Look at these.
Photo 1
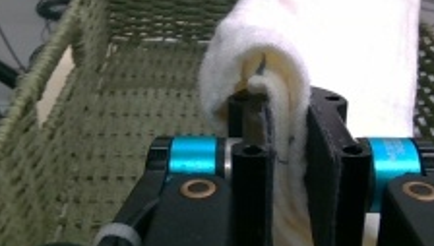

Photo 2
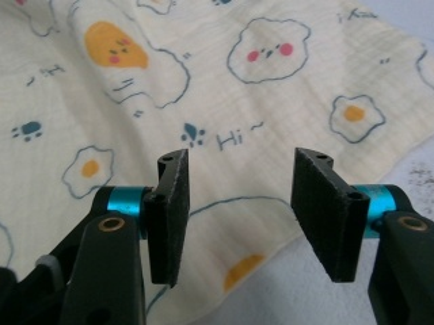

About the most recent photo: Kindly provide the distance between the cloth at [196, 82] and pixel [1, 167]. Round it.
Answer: Around 5 inches.
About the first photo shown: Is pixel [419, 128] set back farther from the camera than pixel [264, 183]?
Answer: Yep.
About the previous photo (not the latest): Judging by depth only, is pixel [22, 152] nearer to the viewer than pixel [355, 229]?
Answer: Nope.
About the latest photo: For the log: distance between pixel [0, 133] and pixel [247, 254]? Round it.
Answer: Around 6 inches.
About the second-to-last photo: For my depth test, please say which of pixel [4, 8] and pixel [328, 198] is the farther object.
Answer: Pixel [4, 8].
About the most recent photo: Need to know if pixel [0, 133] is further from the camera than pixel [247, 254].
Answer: Yep.
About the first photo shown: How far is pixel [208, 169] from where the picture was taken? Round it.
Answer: Around 3 inches.
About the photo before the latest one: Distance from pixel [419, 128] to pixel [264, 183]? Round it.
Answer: Around 10 inches.
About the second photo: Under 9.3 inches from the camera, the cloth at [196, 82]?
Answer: Yep.
